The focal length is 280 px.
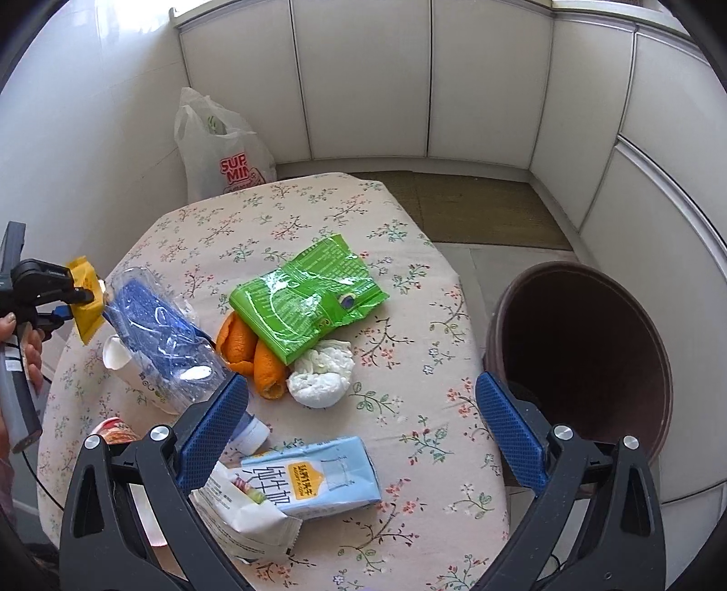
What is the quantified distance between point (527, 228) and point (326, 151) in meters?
0.72

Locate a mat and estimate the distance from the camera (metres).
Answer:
(477, 209), 0.814 metres

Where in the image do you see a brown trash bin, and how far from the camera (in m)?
[586, 359], 0.315 m

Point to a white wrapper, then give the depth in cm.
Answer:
(241, 514), 13.1 cm

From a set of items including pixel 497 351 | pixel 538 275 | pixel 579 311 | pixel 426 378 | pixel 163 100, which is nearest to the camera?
pixel 497 351

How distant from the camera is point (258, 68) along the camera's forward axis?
614 mm

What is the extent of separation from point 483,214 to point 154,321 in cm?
86.6

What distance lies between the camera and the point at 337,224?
0.37 m

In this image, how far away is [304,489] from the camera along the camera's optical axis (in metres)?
0.15

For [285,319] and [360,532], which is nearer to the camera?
[360,532]

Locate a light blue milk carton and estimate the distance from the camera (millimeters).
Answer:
(314, 478), 160 millimeters

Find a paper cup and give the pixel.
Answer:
(123,359)

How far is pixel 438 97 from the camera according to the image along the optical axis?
698 millimetres

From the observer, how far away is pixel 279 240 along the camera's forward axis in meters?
0.36

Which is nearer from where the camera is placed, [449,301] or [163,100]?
[449,301]

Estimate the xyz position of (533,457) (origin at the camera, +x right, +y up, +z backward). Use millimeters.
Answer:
(49, -46, -60)

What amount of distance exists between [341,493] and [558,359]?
393 mm

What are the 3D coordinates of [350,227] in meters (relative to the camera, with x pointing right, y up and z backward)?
(-0.018, 0.093, -0.367)

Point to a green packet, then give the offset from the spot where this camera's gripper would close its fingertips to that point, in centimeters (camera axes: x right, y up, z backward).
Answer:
(305, 300), offset (-5.5, 3.3, -12.7)

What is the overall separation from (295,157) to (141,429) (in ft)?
3.10

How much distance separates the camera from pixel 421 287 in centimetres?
29.9

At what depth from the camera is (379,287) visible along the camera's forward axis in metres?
0.29

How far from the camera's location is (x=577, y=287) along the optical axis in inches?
10.86
